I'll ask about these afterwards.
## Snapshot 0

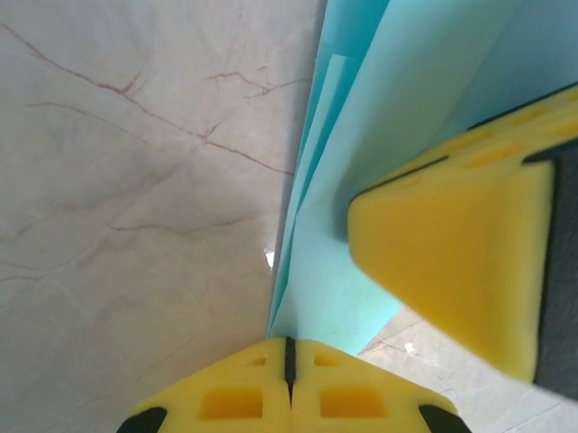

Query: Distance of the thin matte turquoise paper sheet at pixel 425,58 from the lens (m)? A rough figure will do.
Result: 0.09
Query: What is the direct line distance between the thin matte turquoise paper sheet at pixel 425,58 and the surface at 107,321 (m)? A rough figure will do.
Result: 0.08
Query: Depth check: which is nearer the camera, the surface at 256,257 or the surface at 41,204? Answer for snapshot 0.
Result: surface at 41,204
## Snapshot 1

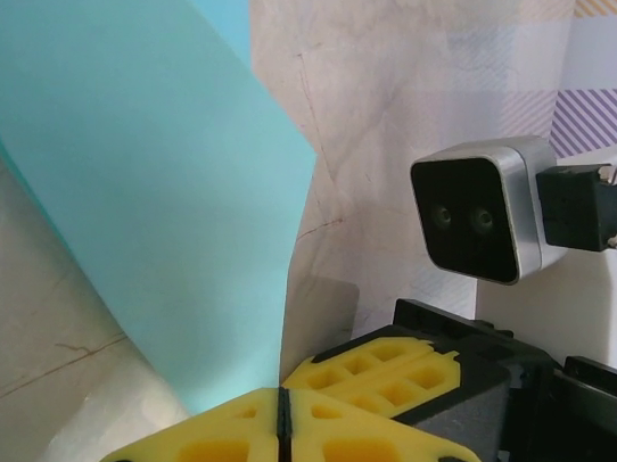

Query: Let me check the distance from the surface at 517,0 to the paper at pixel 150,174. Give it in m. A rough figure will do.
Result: 0.33
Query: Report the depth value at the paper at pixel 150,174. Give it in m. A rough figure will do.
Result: 0.08
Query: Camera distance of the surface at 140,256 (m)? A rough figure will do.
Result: 0.08
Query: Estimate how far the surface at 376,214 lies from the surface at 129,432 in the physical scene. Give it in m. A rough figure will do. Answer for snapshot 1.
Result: 0.12
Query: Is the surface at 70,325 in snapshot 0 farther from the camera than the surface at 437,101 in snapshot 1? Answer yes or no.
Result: No.
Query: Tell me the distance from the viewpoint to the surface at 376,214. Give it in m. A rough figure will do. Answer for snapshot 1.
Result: 0.18
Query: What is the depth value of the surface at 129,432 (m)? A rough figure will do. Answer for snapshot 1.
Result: 0.10
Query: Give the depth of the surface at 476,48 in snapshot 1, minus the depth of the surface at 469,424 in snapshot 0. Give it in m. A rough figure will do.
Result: 0.10
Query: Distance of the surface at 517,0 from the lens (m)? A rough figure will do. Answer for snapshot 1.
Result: 0.32
